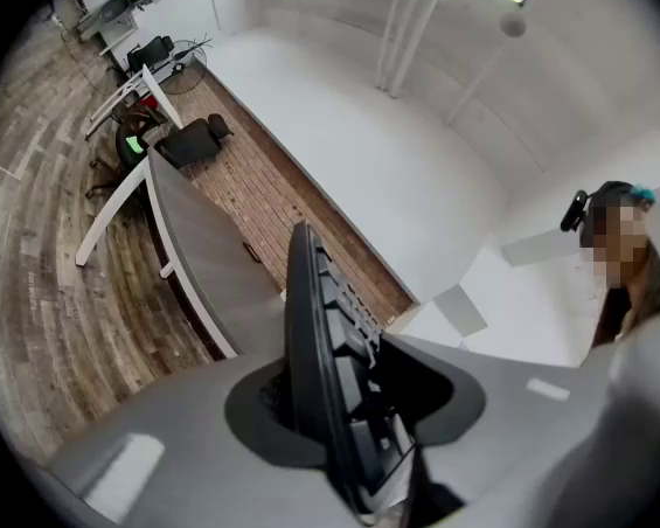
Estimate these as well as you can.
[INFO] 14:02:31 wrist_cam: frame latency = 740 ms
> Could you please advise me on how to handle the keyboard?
Gently, by its edges, without pressing keys.
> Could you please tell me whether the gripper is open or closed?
The gripper is partly open, with the keyboard between its jaws.
> What distance separates pixel x=469, y=130 from the camera?
118.4 centimeters
> what depth is the keyboard located at x=321, y=353 at
7.7 centimeters
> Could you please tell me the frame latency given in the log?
It is 740 ms.
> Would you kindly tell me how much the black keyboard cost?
I'm sorry, but I can't tell the keyboard's price from a photo.
